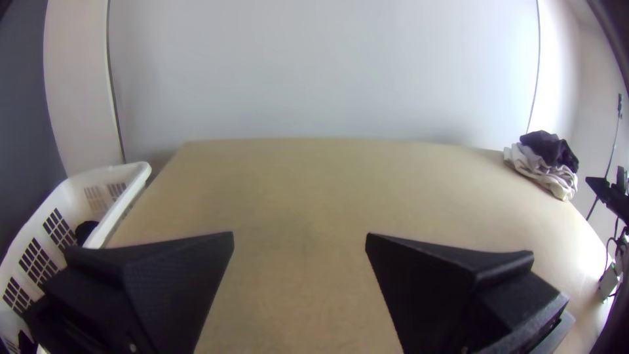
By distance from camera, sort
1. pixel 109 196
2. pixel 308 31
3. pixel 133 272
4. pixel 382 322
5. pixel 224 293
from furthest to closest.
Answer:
pixel 308 31 → pixel 109 196 → pixel 224 293 → pixel 382 322 → pixel 133 272

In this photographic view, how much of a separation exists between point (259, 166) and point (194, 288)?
14.96 inches

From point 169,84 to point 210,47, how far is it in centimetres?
17.4

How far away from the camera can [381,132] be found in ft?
2.265

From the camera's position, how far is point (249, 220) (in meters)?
0.307

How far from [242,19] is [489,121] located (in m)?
0.995

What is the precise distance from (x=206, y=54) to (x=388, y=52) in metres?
0.532

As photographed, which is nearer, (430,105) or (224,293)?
(224,293)

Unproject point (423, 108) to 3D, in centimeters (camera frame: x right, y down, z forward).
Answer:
(42.3, -24.7, 65.2)

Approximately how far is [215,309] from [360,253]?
0.177 m

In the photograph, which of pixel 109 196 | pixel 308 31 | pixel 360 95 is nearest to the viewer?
pixel 109 196

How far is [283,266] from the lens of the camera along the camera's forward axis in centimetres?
24.2

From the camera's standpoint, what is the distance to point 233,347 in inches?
6.15

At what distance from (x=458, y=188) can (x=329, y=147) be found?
0.309m

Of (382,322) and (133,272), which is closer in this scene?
(133,272)

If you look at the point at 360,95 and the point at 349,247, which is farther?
the point at 360,95

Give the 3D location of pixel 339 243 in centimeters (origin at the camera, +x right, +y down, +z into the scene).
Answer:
(5.2, 7.8, 27.4)

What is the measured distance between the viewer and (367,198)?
0.355m

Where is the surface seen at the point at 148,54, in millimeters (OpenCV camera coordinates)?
(-470, -399, 508)

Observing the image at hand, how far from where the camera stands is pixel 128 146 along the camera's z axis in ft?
2.158

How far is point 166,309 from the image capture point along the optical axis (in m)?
0.051

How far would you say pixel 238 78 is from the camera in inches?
22.91

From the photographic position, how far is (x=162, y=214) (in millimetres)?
307
